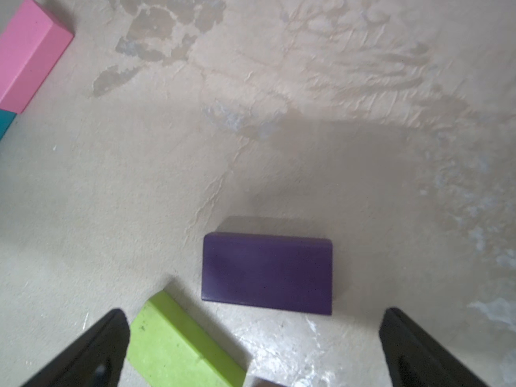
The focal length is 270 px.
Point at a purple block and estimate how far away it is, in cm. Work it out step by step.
Location: (270, 271)
Endpoints: (202, 269), (331, 277)
Size in the image = sqrt((331 - 202)^2 + (277 - 269)^2) = 129 px
True size ≈ 6.0 cm
Depth = focal length * true size / size in the image = 270 * 6.0 / 129 = 12.6 cm
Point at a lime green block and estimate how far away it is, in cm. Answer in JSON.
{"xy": [181, 362], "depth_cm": 12.8}
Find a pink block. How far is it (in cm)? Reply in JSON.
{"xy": [34, 40], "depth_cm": 15.9}
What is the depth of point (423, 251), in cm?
12.4
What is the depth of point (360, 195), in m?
0.13
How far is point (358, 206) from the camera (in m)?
0.13
